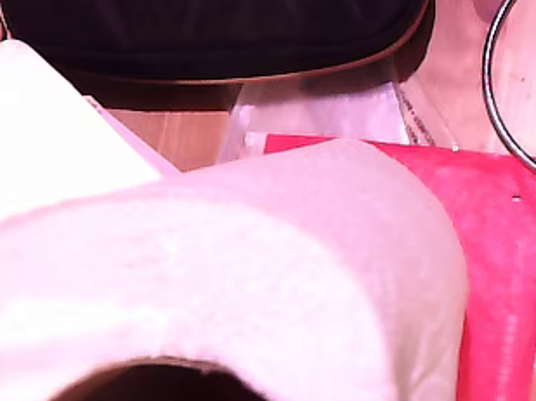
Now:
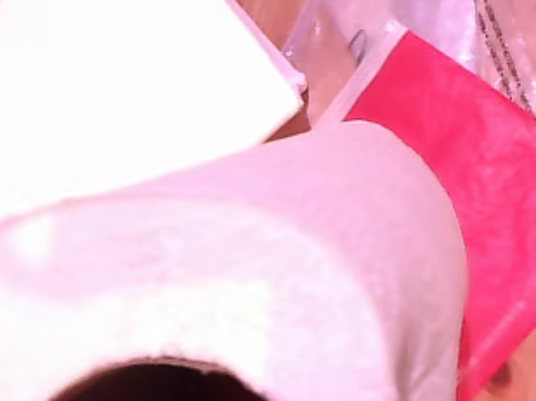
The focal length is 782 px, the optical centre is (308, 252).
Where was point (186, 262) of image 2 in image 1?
moved
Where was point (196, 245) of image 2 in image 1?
moved
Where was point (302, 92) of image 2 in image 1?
hidden
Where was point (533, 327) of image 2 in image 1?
out of view
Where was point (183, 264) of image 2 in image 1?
moved
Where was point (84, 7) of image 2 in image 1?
out of view
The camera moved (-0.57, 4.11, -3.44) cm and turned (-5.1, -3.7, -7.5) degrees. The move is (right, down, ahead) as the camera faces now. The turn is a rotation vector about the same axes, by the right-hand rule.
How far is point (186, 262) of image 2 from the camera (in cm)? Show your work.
Match in image 1: it moved, so can't triangulate
Estimated depth: about 11.4 cm
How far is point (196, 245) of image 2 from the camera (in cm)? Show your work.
Match in image 1: it moved, so can't triangulate
Estimated depth: about 11.4 cm
